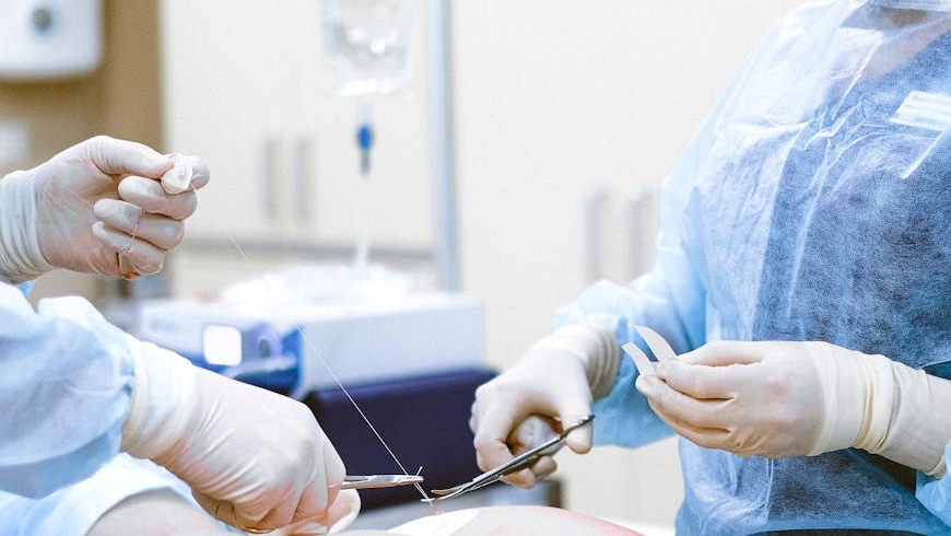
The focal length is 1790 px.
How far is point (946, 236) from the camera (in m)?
1.267
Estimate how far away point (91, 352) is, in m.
1.110
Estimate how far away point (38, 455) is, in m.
1.095
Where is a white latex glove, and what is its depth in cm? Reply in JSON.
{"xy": [113, 206], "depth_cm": 120.7}
